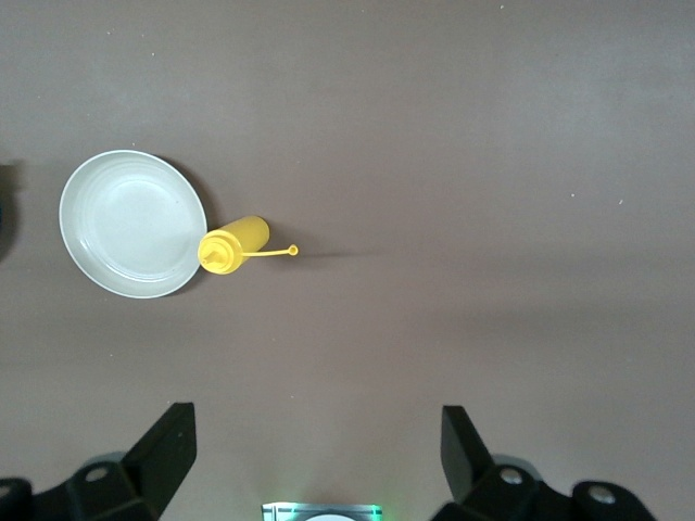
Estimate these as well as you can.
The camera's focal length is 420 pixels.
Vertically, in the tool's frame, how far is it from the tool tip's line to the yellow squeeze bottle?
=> up by 1.7 inches
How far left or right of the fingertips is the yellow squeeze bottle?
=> left by 4.4 inches
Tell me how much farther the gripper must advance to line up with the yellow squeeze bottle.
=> about 10.9 inches
